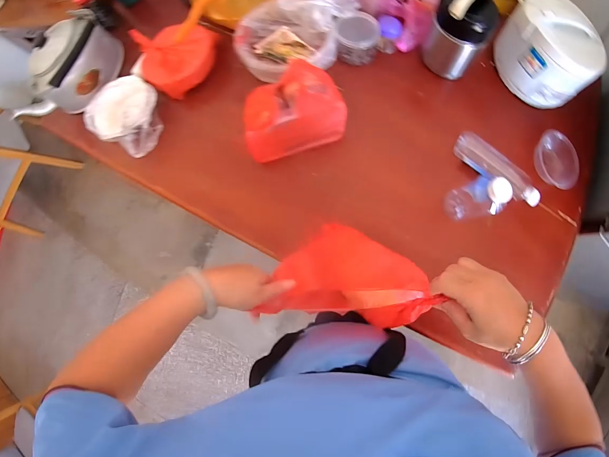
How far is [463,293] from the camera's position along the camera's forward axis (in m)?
0.29

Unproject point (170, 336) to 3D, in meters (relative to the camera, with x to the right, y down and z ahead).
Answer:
(-0.149, 0.121, 0.329)

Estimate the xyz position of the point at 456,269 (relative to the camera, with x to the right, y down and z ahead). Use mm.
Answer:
(161, 42, 318)

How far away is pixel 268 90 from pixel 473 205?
0.43 metres

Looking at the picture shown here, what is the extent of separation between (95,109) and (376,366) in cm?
72.0

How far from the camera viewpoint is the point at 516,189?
1.797ft

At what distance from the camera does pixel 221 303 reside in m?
0.37

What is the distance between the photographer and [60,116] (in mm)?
705

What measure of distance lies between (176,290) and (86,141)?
649 millimetres

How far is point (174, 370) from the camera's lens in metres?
1.37

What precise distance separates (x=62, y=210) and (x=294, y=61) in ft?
5.56

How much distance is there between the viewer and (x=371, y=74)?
604 millimetres

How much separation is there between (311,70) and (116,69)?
53.3 cm

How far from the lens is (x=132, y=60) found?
630 millimetres

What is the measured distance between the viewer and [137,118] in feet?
1.89

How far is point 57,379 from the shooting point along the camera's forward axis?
0.785 feet

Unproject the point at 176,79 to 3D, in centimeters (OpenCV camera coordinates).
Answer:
(-25.3, -30.0, 56.9)

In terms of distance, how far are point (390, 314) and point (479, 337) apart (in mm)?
139
